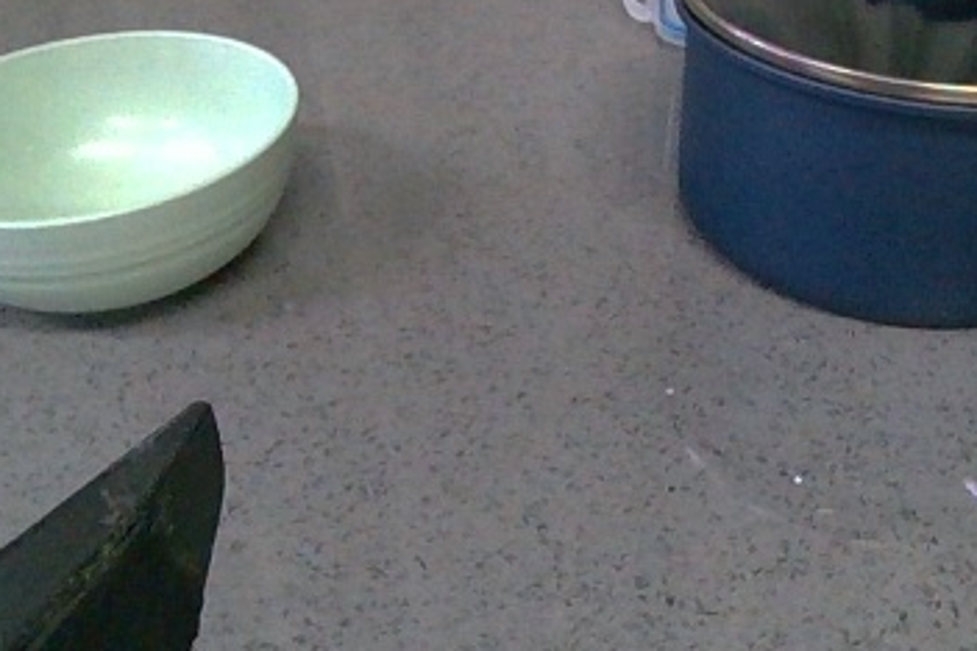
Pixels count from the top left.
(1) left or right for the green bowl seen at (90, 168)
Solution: left
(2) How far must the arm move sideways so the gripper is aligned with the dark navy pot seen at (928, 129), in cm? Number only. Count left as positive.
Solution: -9.4
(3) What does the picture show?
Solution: It shows a speckled grey surface with a light green bowl on the left and a navy pot on the right, with a gripper tip in the lower left.
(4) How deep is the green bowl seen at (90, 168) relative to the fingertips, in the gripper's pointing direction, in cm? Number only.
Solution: 29.4
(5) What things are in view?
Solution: A pale green bowl, a dark blue pot with a metal rim, part of a white and light blue item behind the pot, and a dark gripper finger.
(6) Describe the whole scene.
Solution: A pale green bowl and a dark blue pot sit apart on a grey speckled surface, both cut off by the edges of the photo. A bit of a white and light blue object shows beside the pot at the top. A dark gripper finger reaches in from the lower left, and a few tiny white specks lie on the surface.
